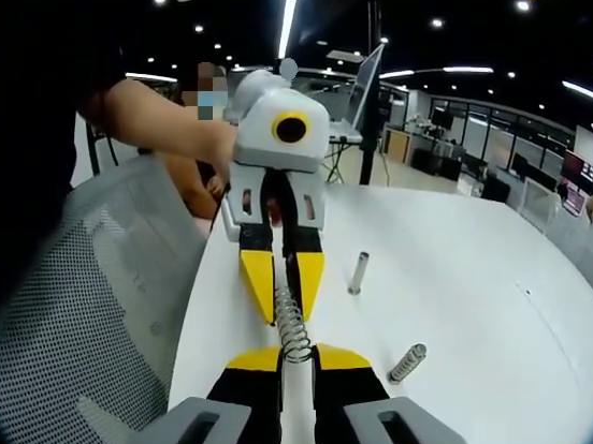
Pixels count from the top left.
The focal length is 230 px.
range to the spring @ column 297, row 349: 12.0 centimeters
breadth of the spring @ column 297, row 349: 1.6 centimeters
